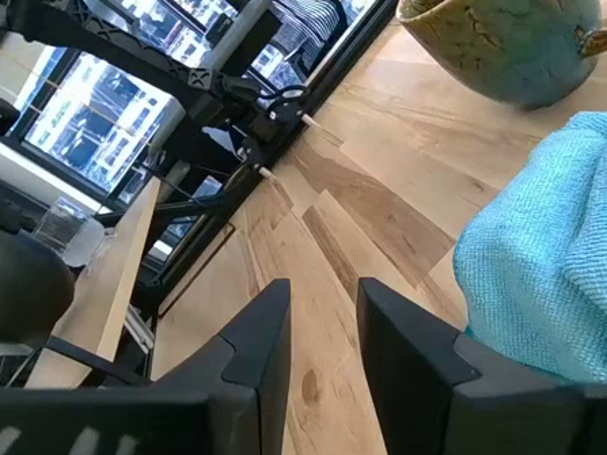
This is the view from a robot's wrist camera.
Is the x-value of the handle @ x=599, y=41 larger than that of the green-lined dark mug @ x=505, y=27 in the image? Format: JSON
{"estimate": "yes"}
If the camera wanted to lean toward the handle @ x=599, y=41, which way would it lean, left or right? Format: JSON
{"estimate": "right"}
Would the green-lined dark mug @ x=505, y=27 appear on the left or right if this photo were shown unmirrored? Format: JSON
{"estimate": "right"}
